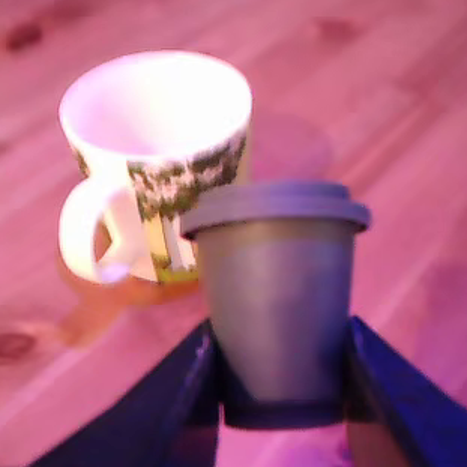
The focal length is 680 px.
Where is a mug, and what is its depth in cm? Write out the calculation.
Pixel: (153, 123)
Opposite edges: (155, 53), (155, 281)
Span in the image = 281 - 53 = 228 px
Physical span ~ 10.8 cm
Distance from the camera = focal length * physical span / span in the image = 680 * 10.8 / 228 = 32.2 cm
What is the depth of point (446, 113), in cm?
41.4
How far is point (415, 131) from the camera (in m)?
0.402
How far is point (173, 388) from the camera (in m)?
0.098
